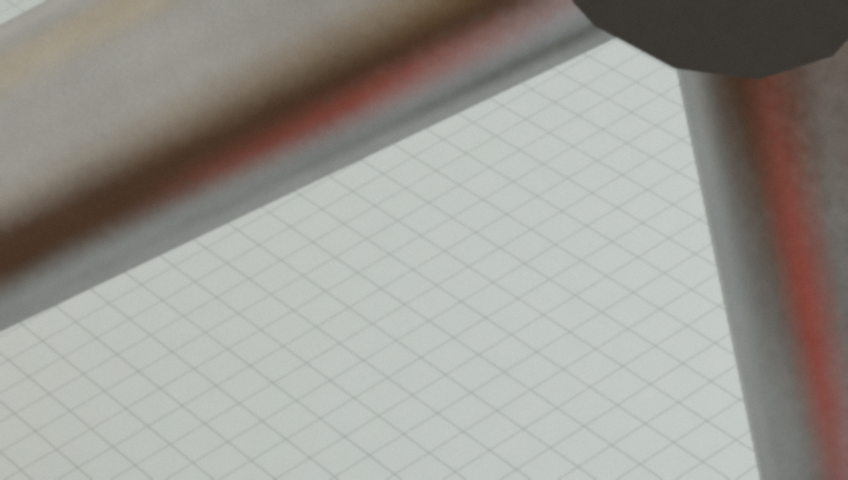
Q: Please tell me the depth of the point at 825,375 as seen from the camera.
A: Approximately 0.82 metres.
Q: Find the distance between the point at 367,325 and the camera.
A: I'd say 1.23 metres.
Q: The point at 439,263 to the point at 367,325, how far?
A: That's roughly 0.05 metres.
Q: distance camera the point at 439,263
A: 1.25 metres, roughly.
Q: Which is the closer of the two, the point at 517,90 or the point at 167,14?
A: Looks like the point at 167,14.
